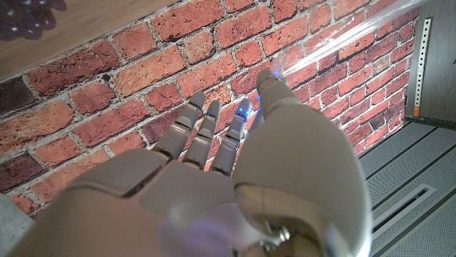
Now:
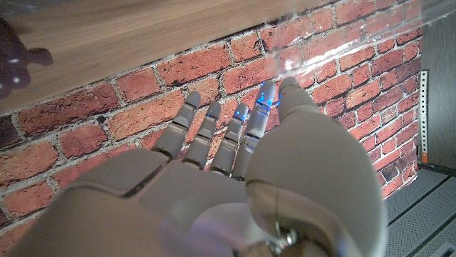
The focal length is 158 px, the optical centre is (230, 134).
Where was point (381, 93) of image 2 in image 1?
[375, 42]
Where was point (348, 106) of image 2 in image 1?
[340, 57]
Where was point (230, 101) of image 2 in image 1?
[225, 55]
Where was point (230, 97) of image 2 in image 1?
[225, 51]
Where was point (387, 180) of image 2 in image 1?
[374, 130]
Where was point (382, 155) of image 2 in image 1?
[371, 106]
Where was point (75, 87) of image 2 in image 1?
[76, 46]
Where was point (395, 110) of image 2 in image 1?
[388, 60]
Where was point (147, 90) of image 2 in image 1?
[144, 46]
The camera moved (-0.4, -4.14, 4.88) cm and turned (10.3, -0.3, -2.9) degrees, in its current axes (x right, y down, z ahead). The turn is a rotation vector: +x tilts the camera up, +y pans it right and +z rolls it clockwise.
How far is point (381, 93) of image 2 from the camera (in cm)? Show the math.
In image 1: (375, 42)
Lens distortion: small, but non-square pixels can throw off triangulation
Depth by eye ≈ 64.4 cm
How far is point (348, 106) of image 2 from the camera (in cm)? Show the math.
In image 1: (340, 57)
Lens distortion: small, but non-square pixels can throw off triangulation
Depth by eye ≈ 59.7 cm
